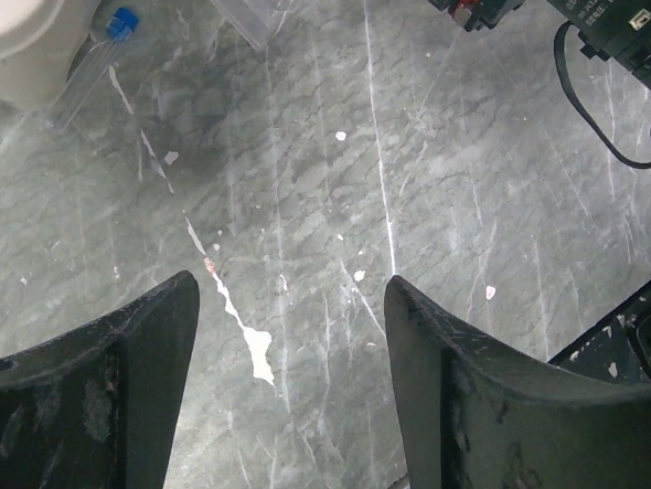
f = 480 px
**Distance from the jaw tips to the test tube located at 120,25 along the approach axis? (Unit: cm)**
18.0 cm forward.

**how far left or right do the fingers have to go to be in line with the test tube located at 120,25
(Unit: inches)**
I'd say 4.1 in left.

